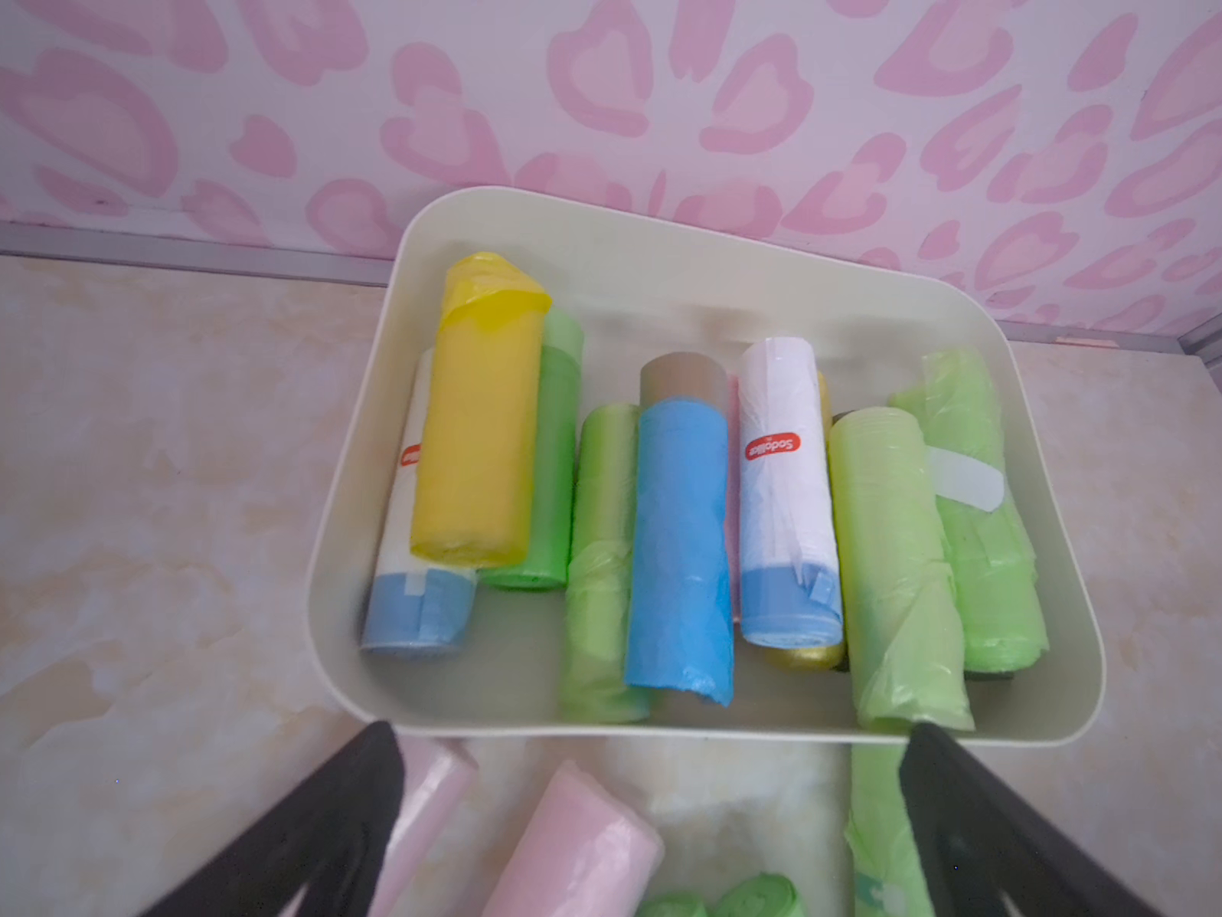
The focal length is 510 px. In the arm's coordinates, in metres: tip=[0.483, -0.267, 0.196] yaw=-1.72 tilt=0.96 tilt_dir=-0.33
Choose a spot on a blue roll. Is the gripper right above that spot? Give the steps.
Blue roll: pixel (679, 640)
Where the gripper would land: (577, 741)
Gap right in the picture ≈ 0.037 m
Gap up in the picture ≈ 0.033 m
Picture right, in the arm's axes = (cos(yaw), sin(yaw)) = (cos(-1.72), sin(-1.72)) = (-0.149, -0.989)
Picture up, in the arm's axes = (-sin(yaw), cos(yaw)) = (0.989, -0.149)
Move = gap right × picture right + gap up × picture up = 0.037 × (-0.149, -0.989) + 0.033 × (0.989, -0.149) = (0.027, -0.042) m
Target = tip + move = (0.483, -0.267) + (0.027, -0.042) = (0.510, -0.309) m
Distance to move = √(0.027² + (-0.042)²) = 0.050 m
Lined up (within 0.02 m)? 0.050 ≥ 0.02, so no
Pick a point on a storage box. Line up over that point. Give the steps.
Storage box: pixel (659, 285)
Where the gripper would land: (577, 741)
Gap right in the picture ≈ 0.041 m
Gap up in the picture ≈ 0.243 m
Picture right, in the arm's axes = (cos(yaw), sin(yaw)) = (cos(-1.72), sin(-1.72)) = (-0.149, -0.989)
Picture up, in the arm's axes = (-sin(yaw), cos(yaw)) = (0.989, -0.149)
Move = gap right × picture right + gap up × picture up = 0.041 × (-0.149, -0.989) + 0.243 × (0.989, -0.149) = (0.234, -0.077) m
Target = tip + move = (0.483, -0.267) + (0.234, -0.077) = (0.717, -0.344) m
Distance to move = √(0.234² + (-0.077)²) = 0.246 m
Lined up before the move (within 0.02 m)? 0.246 ≥ 0.02, so no
